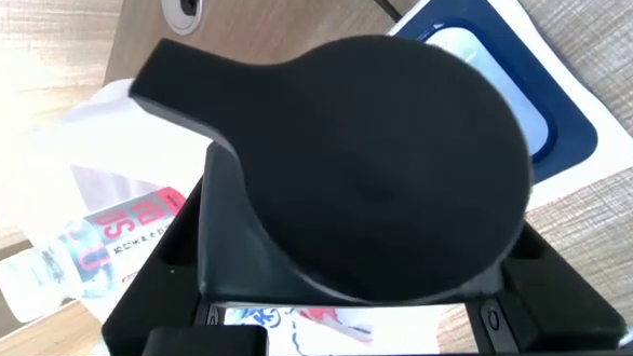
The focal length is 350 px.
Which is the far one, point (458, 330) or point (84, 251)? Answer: That's point (458, 330).
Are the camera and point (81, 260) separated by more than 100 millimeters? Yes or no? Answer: Yes.
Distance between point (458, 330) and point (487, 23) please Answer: Close to 216 millimeters.
